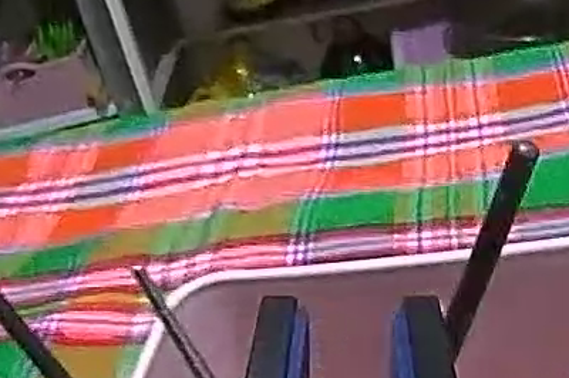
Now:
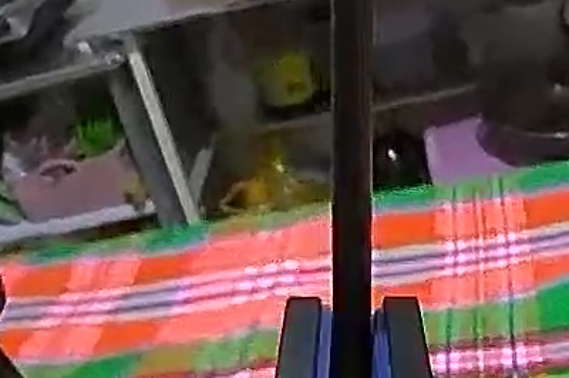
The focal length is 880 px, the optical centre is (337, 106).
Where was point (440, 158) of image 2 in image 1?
[406, 58]
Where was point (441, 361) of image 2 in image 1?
[413, 240]
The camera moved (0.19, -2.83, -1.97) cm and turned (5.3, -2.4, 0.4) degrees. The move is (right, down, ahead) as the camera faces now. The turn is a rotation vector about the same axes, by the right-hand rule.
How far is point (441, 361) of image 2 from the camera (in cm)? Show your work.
Match in image 1: (413, 240)
Lens distortion: too large to triangulate
Estimated depth ≈ 46.0 cm
